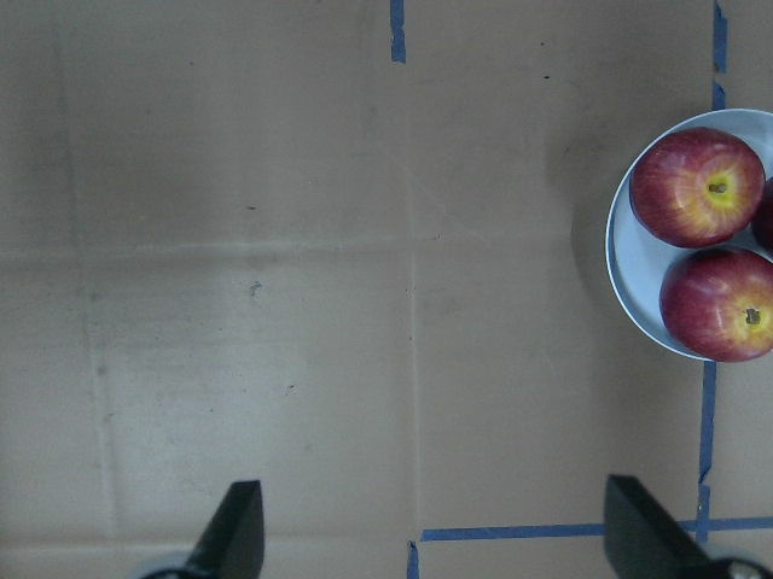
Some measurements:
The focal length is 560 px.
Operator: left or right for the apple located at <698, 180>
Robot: right
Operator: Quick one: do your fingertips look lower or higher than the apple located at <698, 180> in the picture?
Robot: lower
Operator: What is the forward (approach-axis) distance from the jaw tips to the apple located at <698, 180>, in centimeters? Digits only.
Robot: 20.2
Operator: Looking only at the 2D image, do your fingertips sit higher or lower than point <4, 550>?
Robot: higher
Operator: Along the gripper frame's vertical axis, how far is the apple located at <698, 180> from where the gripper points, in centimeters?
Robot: 10.4 up
